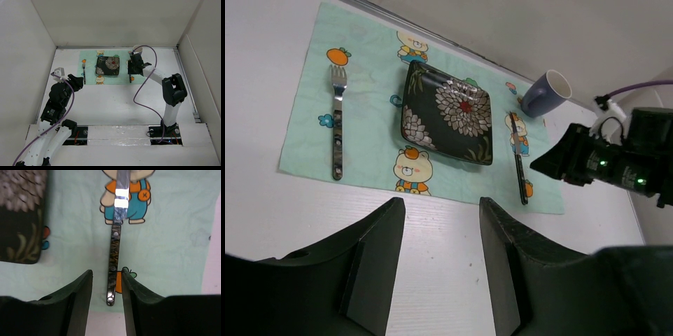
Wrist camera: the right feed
The purple mug at 544,94: how wide? I need it in meters.
Answer: 0.077 m
What would the purple mug at 544,94 measure tip to tip? I need it in meters.
Answer: 0.120 m
Okay, the fork at 337,133 versus the purple mug at 544,94: which one's closer to the camera?
Answer: the fork
Guess how far the dark square plate at 446,112 is from the lens. I need it in meters.
Answer: 0.546 m
How much distance separates the camera from the dark-handled knife at 520,168? I need it in meters.
Answer: 0.591 m
